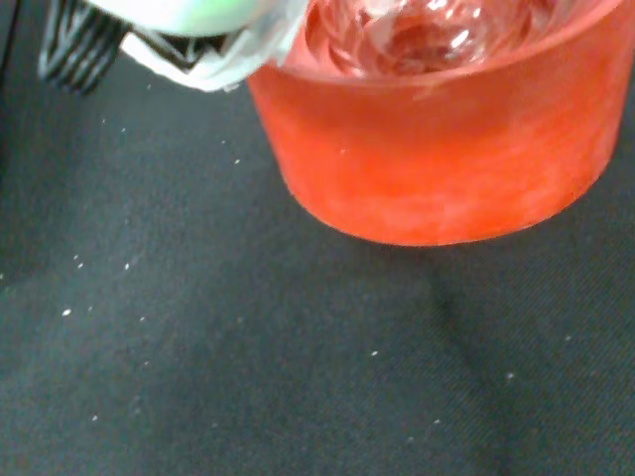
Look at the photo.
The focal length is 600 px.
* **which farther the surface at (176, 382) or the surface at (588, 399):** surface at (176, 382)
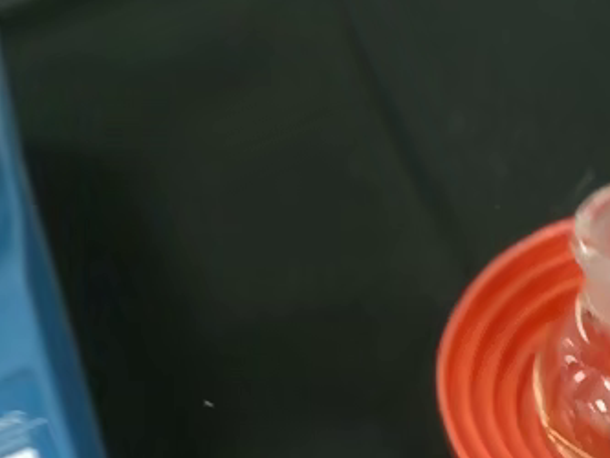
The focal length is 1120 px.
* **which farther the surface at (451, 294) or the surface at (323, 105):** surface at (323, 105)
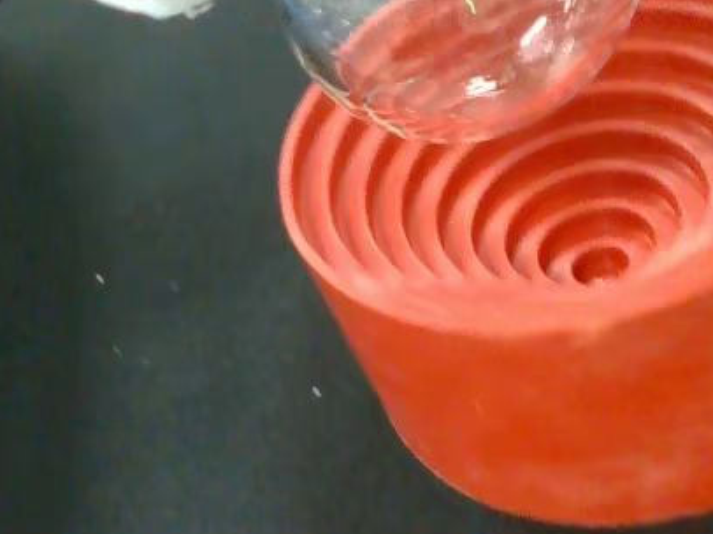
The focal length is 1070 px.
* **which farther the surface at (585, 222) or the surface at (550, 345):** surface at (585, 222)
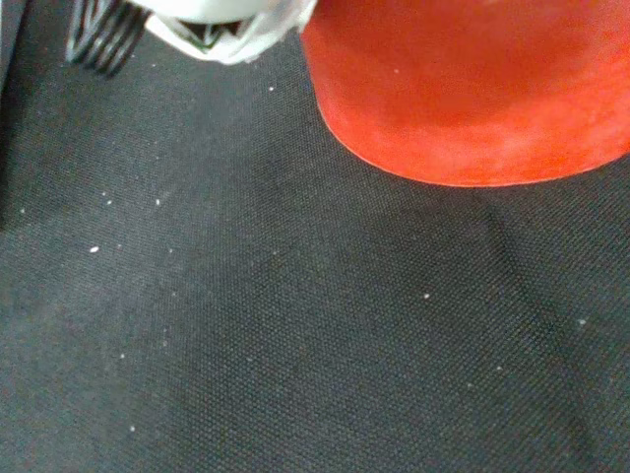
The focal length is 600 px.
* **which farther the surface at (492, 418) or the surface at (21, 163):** surface at (21, 163)
